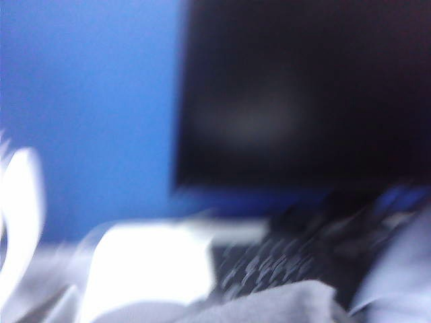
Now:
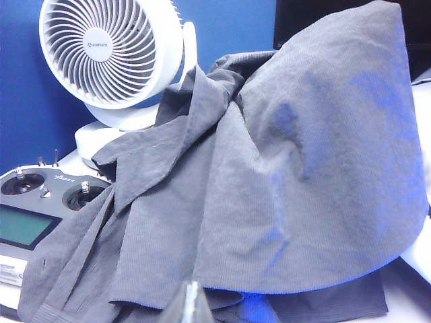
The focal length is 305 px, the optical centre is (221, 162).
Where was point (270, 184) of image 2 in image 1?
out of view
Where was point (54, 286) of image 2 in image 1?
out of view
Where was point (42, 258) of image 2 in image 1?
out of view
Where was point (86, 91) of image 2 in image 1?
out of view
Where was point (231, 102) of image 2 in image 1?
out of view
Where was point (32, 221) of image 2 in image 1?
out of view
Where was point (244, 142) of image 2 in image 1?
out of view
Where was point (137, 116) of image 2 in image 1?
out of view
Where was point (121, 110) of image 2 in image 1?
out of view
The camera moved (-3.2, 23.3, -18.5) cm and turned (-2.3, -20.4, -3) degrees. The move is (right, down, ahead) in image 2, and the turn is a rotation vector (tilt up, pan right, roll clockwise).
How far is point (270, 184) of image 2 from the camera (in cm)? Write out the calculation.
Same point in image 1: out of view, so can't triangulate
Depth ≈ 23.7 cm
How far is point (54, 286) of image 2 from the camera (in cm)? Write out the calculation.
Same point in image 1: out of view, so can't triangulate
Depth ≈ 23.3 cm
